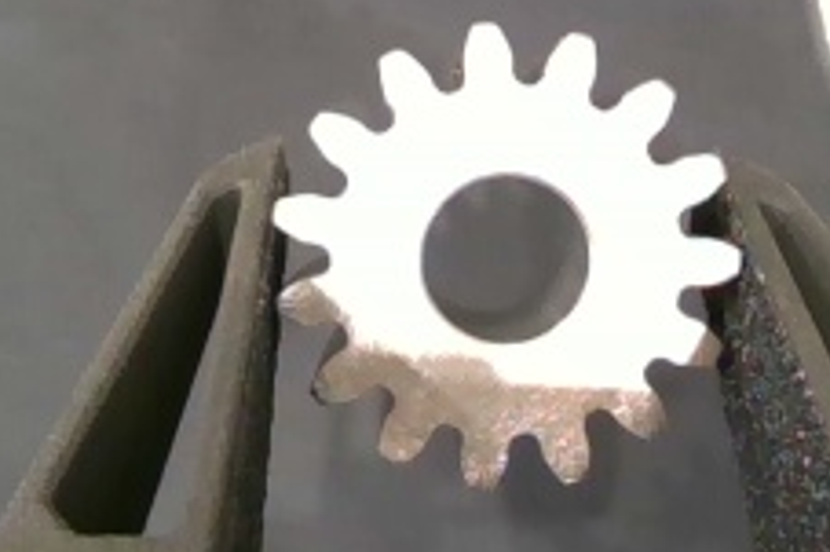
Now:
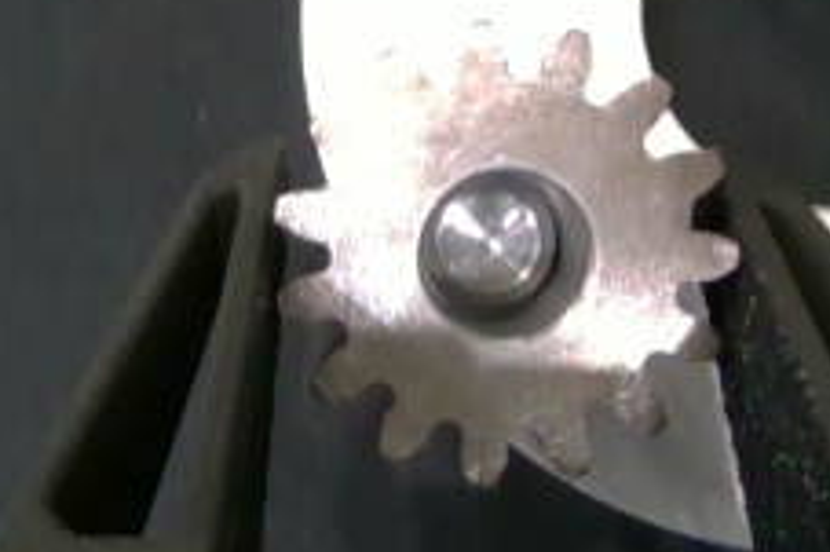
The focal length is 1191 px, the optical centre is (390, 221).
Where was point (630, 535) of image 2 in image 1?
out of view
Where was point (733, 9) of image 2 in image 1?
out of view
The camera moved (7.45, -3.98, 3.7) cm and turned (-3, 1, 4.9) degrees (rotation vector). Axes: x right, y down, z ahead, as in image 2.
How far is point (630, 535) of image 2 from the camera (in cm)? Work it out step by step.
Same point in image 1: out of view, so can't triangulate
Depth by eye ~ 15.8 cm
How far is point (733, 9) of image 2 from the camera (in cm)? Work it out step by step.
Same point in image 1: out of view, so can't triangulate
Depth by eye ~ 15.8 cm
